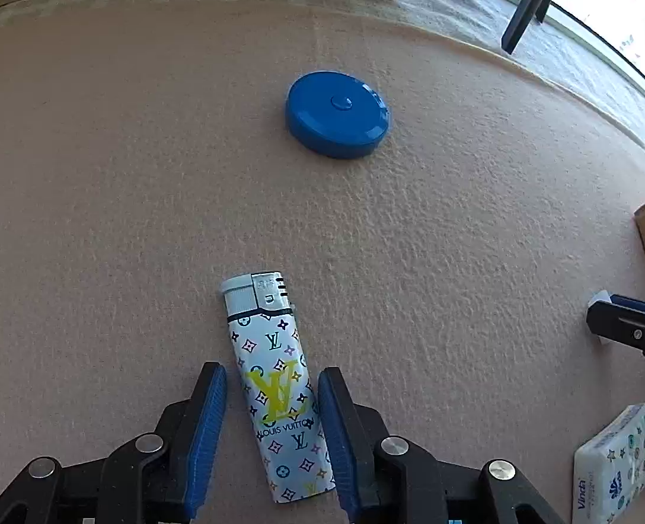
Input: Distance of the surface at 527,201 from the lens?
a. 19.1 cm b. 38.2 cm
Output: a. 19.1 cm
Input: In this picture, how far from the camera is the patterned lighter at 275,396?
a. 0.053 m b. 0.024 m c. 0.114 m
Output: c. 0.114 m
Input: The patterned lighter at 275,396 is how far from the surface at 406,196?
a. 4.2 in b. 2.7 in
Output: a. 4.2 in
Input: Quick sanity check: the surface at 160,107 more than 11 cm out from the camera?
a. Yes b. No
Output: a. Yes
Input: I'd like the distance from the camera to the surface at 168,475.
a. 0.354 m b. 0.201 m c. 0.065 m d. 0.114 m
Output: c. 0.065 m
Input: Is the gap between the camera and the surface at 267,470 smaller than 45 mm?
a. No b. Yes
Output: a. No
